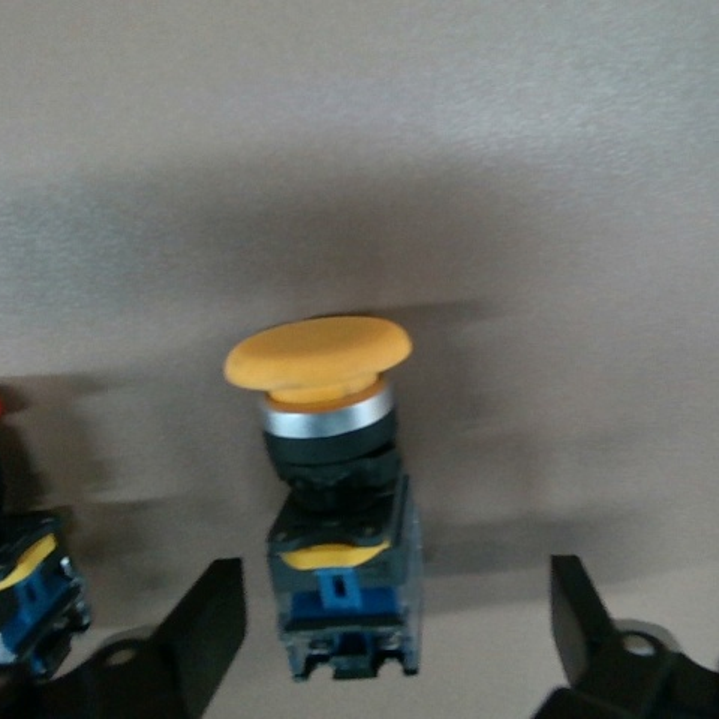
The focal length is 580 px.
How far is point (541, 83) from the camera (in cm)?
12.7
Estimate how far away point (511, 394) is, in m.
0.15
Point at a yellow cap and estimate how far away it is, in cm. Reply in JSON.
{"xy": [327, 358], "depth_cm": 12.1}
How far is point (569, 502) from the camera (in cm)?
15.8
